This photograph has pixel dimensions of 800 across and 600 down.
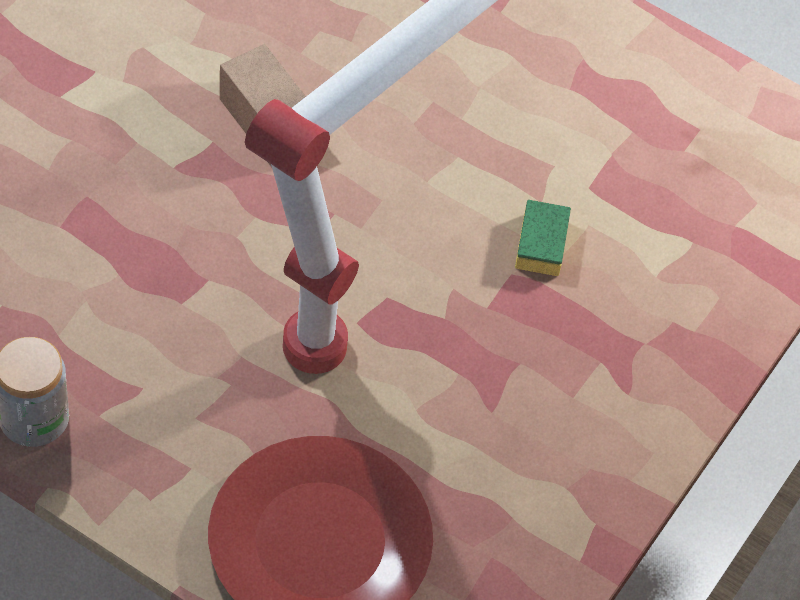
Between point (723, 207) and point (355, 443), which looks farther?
point (723, 207)

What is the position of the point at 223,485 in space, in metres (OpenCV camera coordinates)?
(-0.207, 0.217, 2.828)

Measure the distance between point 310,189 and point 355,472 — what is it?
1.438ft

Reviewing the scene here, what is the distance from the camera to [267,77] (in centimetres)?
308.9

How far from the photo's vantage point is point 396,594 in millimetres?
2772

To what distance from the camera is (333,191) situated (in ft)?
10.136

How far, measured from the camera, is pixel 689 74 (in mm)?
3236

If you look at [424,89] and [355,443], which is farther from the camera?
[424,89]

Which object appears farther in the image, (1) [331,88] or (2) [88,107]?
(2) [88,107]

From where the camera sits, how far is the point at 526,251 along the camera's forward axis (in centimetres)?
302.1

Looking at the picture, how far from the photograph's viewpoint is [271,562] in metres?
2.794

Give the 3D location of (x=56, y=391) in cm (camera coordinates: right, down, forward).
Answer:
(-39.5, 10.5, 277.9)

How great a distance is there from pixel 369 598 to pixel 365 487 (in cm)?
14.6

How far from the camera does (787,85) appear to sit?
3.238 metres

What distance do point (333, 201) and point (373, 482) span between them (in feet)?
1.357

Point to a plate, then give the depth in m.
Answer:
[320,525], 2.825 m

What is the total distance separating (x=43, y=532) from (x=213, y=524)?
0.866 meters

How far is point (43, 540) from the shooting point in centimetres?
359.5

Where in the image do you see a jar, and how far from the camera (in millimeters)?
(32, 392), 2755 millimeters
